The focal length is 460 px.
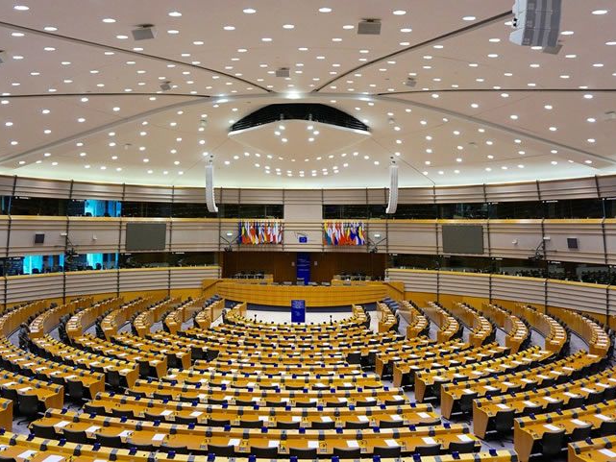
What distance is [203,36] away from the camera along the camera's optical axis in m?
10.0

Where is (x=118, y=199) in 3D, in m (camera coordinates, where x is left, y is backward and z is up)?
(12.38, -29.61, 2.07)

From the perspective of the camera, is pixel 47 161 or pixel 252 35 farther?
pixel 47 161

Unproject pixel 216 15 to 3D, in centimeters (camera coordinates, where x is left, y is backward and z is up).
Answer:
(179, -894, 421)

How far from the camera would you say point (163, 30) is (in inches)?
374

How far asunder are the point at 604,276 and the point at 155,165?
24.9 m

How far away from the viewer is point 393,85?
1440 centimetres

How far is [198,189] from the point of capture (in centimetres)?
3202

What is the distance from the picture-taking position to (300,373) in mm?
13041

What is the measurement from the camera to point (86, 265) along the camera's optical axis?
1122 inches

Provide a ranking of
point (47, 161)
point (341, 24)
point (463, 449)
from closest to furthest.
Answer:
1. point (463, 449)
2. point (341, 24)
3. point (47, 161)

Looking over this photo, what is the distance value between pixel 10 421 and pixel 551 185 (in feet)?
89.3

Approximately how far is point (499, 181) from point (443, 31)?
22.0 metres

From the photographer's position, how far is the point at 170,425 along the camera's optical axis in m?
8.36

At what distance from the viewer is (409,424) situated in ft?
30.4

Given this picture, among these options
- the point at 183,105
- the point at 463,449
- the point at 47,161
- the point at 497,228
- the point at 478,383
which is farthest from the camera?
the point at 497,228

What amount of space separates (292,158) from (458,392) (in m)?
16.1

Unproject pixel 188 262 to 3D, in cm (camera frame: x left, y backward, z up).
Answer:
(848, -3240, -225)

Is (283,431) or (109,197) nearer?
(283,431)

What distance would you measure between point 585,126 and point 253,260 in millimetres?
23912

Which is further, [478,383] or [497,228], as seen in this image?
[497,228]

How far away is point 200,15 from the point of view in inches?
349

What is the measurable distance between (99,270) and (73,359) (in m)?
16.3
